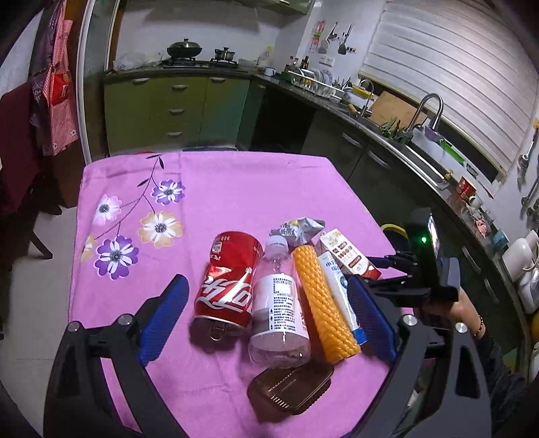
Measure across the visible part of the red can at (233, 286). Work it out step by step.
Actual size ≈ 4.8 cm
Opposite edges: (203, 281), (252, 290)
Apparent size = √((252 - 203)² + (290 - 281)²) = 50 px
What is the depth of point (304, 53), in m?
1.56
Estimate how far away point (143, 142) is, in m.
1.48
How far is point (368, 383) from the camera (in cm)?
19.4
